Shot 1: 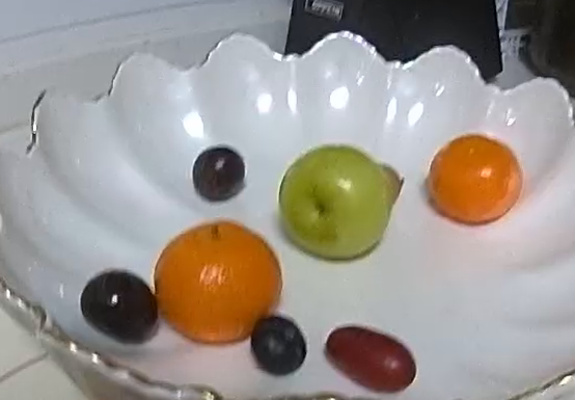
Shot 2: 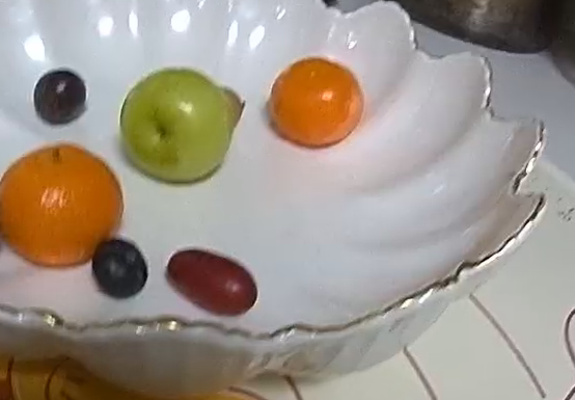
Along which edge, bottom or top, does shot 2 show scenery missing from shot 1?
bottom
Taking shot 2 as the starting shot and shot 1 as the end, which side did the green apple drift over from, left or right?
left
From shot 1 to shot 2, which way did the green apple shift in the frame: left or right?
left
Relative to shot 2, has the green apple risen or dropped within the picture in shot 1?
dropped
